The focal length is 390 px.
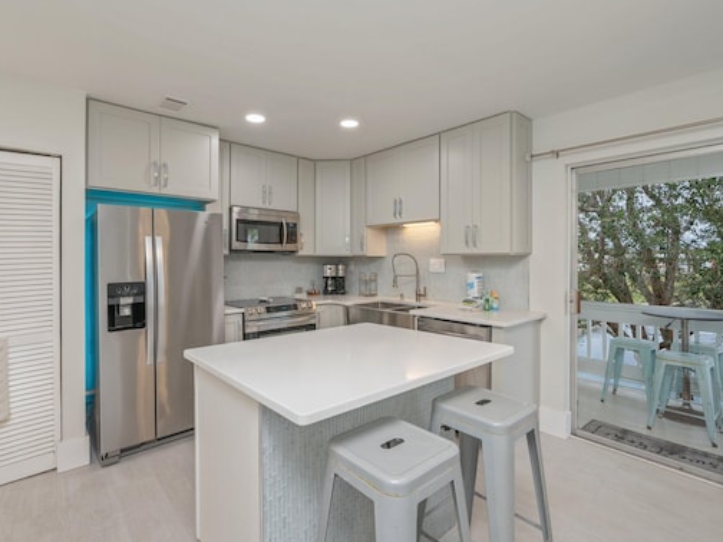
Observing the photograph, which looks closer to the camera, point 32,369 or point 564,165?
point 32,369

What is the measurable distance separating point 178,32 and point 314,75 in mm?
795

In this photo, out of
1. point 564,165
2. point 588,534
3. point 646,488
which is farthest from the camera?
point 564,165

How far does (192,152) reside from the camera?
2994 mm

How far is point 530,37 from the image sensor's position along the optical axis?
2003mm

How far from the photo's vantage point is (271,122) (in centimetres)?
307

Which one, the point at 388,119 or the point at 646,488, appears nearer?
the point at 646,488

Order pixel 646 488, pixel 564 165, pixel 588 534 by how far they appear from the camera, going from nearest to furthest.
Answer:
pixel 588 534
pixel 646 488
pixel 564 165

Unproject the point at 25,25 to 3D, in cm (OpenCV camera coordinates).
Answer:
(-162, -118, 170)

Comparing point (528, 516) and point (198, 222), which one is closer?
point (528, 516)

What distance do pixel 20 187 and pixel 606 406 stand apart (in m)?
4.52

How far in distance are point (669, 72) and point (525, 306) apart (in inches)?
70.9

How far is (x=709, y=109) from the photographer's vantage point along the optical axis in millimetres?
2443

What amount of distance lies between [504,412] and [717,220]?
215 cm

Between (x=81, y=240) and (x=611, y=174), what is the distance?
377 cm

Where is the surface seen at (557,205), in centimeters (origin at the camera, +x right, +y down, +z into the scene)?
(151, -52, 311)

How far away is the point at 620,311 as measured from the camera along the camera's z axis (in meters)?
3.09

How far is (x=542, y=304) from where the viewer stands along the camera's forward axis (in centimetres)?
321

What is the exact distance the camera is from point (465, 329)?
117 inches

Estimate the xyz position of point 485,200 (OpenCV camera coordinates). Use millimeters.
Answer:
(993, -582, 3189)

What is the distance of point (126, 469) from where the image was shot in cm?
243

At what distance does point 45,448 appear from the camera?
2.33m

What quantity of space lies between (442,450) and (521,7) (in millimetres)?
1883
